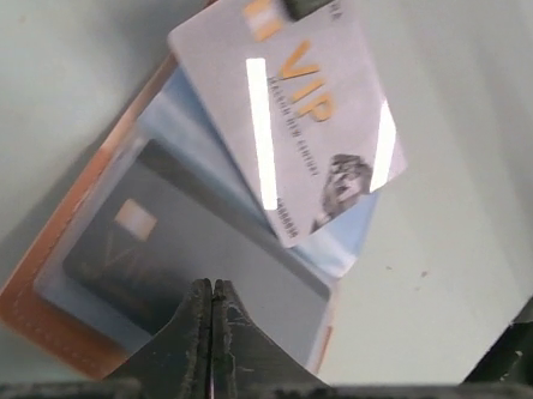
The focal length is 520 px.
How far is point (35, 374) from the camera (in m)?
0.137
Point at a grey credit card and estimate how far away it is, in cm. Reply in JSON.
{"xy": [165, 236], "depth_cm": 15.5}
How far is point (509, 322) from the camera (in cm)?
27.6
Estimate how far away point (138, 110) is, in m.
0.163
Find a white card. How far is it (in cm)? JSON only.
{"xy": [281, 73], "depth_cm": 15.7}
